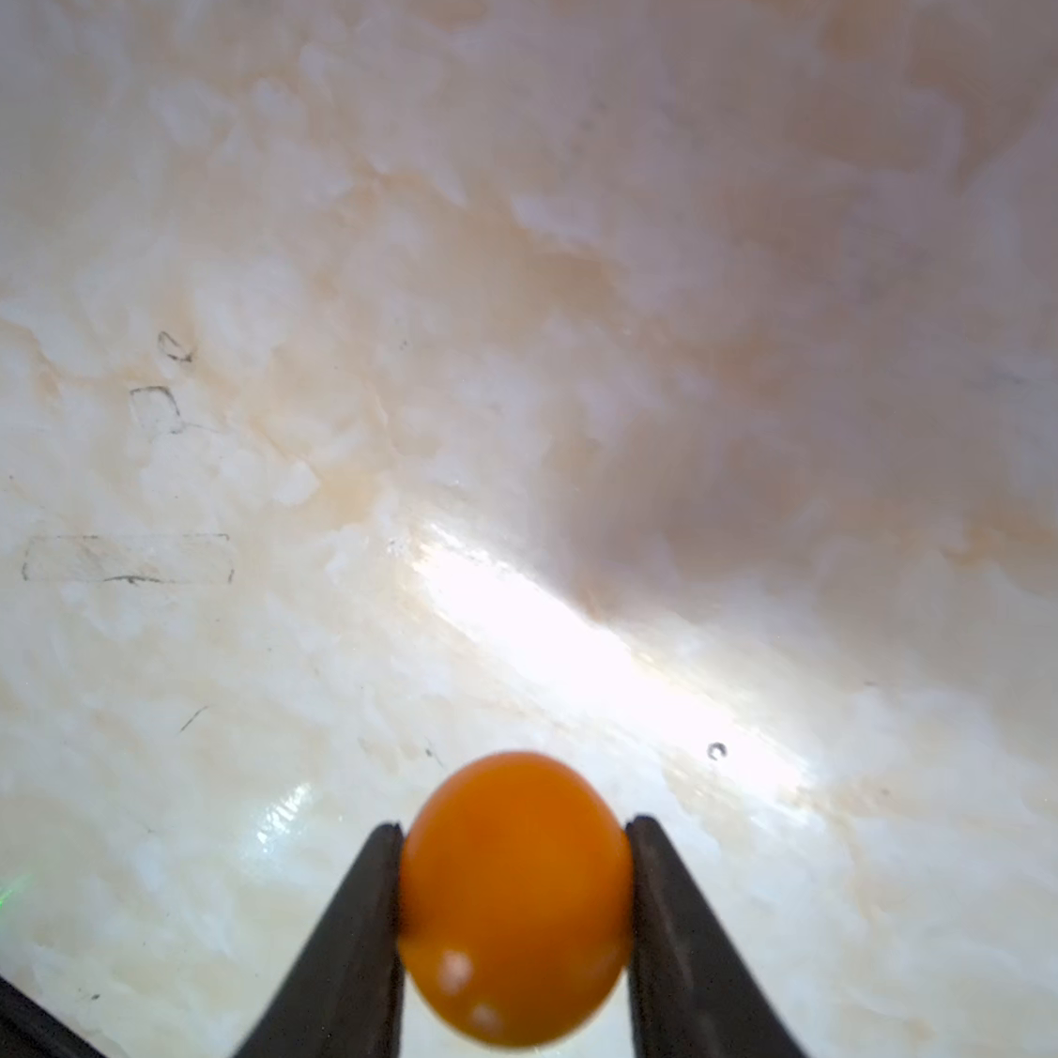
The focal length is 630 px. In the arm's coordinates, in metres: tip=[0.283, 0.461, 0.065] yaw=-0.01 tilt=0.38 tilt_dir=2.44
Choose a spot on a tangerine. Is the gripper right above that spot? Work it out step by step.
Tangerine: at (518, 942)
Spot straight below the gripper: (511, 857)
Error right in the picture ~ 0.006 m
Error up in the picture ~ 0.005 m, ignoring height (the point only appears below the landing spot because of the viewpoint)
Picture right, in the arm's axes = (cos(yaw), sin(yaw)) = (cos(-0.01), sin(-0.01)) = (1.000, -0.010)
Picture up, in the arm's axes = (-sin(yaw), cos(yaw)) = (0.010, 1.000)
Move = error right * picture right + error up * picture up = 0.006 * (1.000, -0.010) + 0.005 * (0.010, 1.000) = (0.006, 0.005) m
Goal = tip + move = (0.283, 0.461) + (0.006, 0.005) = (0.289, 0.466) m
Distance to move = sqrt(0.006**2 + 0.005**2) = 0.008 m
Lined up (within 0.02 m)? 0.008 < 0.02, so yes
